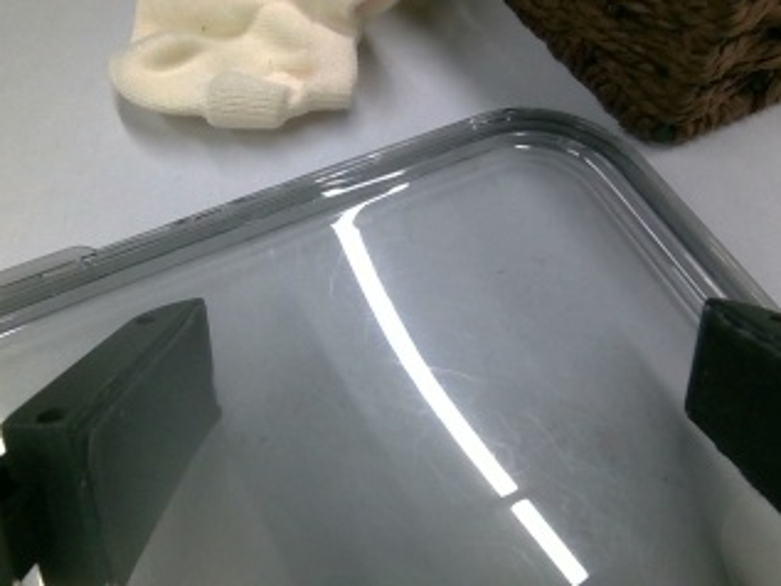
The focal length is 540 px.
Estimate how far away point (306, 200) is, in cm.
12.9
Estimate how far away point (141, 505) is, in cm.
6.6
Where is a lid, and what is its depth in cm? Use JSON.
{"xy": [471, 279], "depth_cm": 11.9}
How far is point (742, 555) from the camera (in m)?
0.09
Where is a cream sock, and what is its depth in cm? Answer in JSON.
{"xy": [235, 57], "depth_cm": 14.1}
